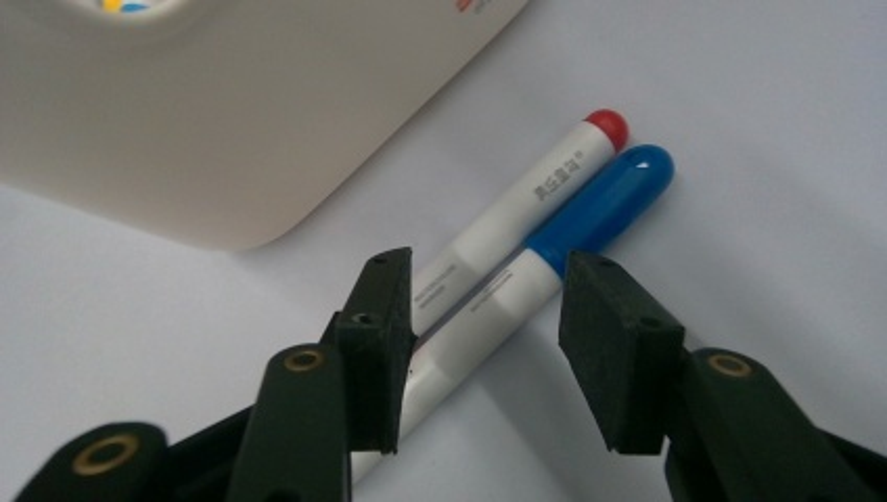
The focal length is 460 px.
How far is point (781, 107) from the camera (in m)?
0.133
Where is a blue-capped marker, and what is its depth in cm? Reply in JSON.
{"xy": [620, 193], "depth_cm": 12.4}
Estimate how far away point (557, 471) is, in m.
0.120
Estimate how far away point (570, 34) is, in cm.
15.4
